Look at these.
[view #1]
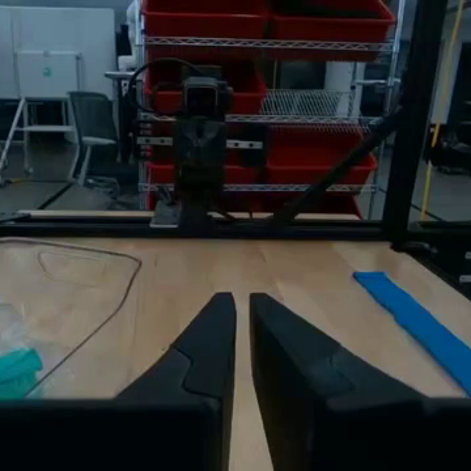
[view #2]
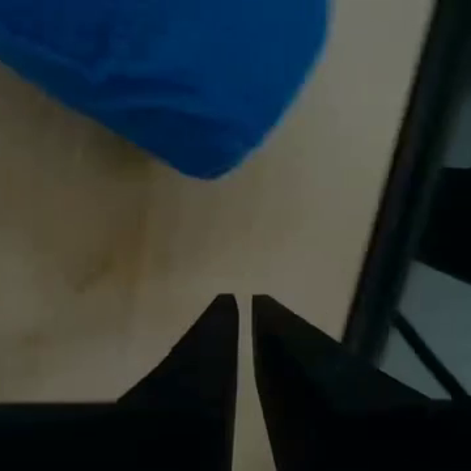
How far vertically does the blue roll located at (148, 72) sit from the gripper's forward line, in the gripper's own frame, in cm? That's 5.7 cm up, gripper frame.
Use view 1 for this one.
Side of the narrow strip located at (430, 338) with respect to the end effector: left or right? I'd say right.
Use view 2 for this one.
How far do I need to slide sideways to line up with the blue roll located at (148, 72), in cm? Roughly 1.9 cm left.
